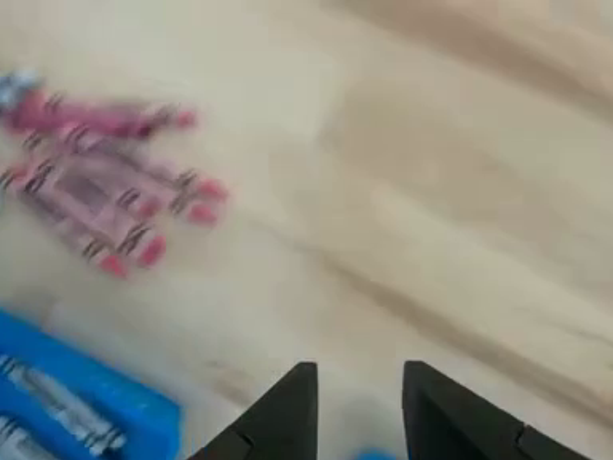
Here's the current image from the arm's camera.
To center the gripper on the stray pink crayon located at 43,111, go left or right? My answer: left.
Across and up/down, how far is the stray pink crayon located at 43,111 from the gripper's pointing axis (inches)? It's 6.1 in to the left and 2.0 in up.
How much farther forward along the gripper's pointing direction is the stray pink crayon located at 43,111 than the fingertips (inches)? About 7.5 in.
